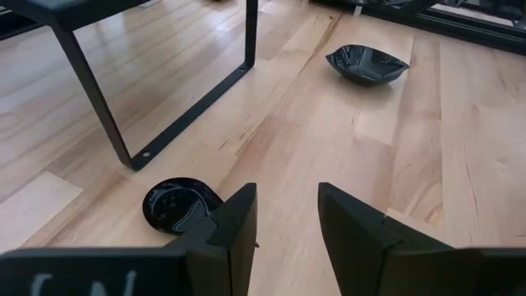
Input: lateral offset of the wavy plate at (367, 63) from the gripper fingers?
Output: Right 5.1 in
Input: depth of the wavy plate
Output: 14.2 in
Input: In the gripper's frame, where vertically is the wavy plate compared with the gripper's line of pointing?
Output: Up 1.7 in
